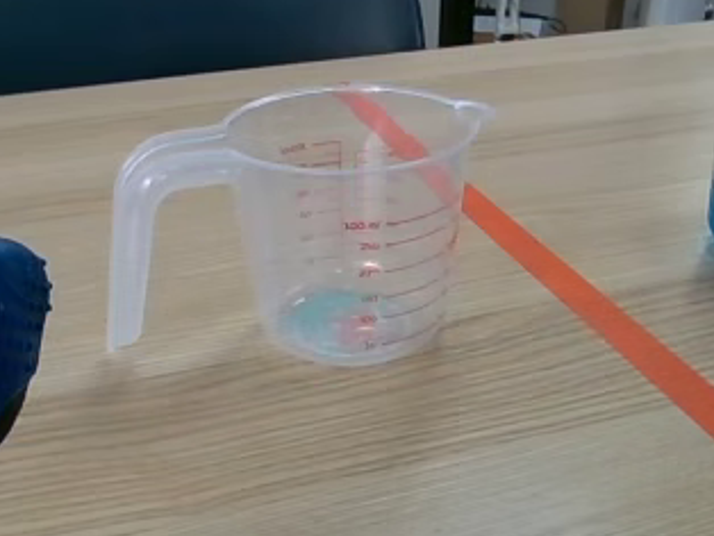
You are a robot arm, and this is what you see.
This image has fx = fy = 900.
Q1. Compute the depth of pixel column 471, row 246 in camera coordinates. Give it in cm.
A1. 43.0 cm.

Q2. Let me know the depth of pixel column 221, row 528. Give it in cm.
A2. 26.3 cm.

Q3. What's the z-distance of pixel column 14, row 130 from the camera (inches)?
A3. 22.7 in.

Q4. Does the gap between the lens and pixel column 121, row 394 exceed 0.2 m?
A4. Yep.

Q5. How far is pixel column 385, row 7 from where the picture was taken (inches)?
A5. 33.3 in.

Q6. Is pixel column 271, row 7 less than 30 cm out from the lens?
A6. Nope.

